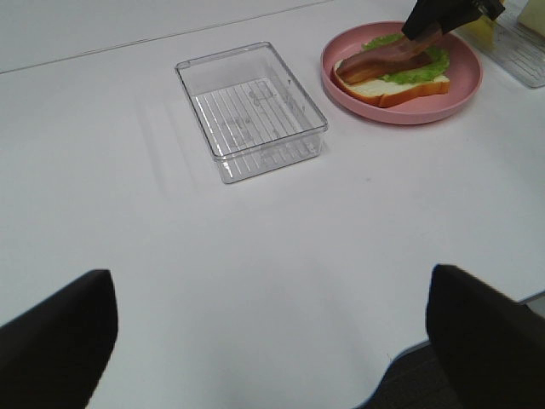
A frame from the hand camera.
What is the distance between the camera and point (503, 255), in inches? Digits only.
16.0
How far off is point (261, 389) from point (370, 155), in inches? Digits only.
11.2
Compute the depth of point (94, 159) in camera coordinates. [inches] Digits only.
20.0
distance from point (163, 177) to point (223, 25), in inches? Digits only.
13.5
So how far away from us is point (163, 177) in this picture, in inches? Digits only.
19.2
